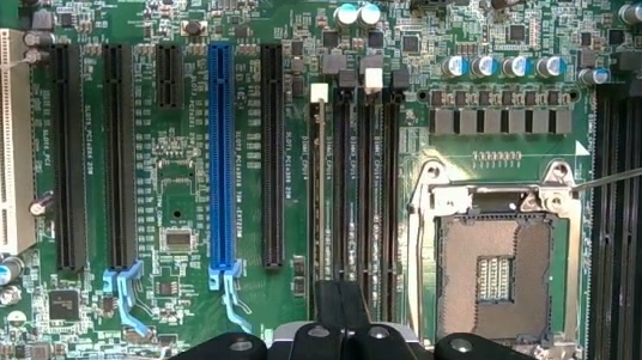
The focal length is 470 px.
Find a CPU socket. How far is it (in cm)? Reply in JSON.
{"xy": [492, 274], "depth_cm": 20.5}
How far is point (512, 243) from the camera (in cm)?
20.4
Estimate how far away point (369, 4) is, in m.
0.196
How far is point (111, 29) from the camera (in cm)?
19.1
